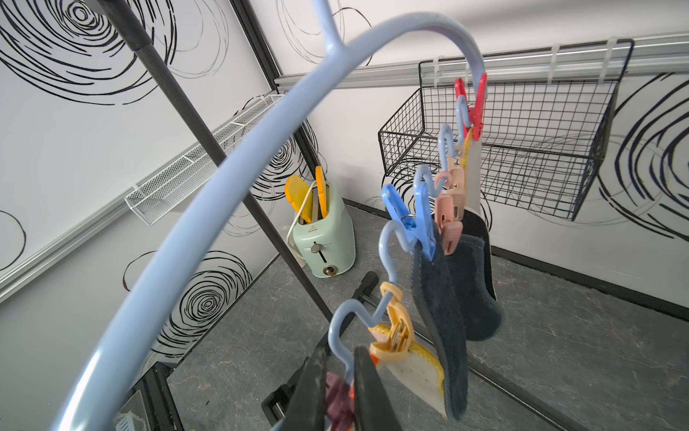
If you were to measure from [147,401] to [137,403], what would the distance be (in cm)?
3.5

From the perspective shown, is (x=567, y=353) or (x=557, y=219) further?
(x=557, y=219)

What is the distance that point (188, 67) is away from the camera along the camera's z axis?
23.24 inches

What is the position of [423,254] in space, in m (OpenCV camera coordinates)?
(0.045, 0.021, 0.144)

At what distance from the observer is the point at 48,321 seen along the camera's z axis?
518 mm

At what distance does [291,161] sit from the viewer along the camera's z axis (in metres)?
0.87

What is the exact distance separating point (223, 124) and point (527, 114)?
0.69m

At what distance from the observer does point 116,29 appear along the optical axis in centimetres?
20.0

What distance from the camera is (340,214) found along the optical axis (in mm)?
663

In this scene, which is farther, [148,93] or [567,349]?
[148,93]

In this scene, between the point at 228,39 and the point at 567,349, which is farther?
the point at 228,39

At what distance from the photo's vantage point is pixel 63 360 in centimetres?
55.3

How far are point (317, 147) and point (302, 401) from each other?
865mm

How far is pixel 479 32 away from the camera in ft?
1.26

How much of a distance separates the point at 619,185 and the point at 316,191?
23.30 inches

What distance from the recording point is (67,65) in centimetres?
45.4

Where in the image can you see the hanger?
(230, 166)

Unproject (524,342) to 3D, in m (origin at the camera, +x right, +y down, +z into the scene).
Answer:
(0.334, 0.219, 0.470)

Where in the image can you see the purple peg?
[334, 391]
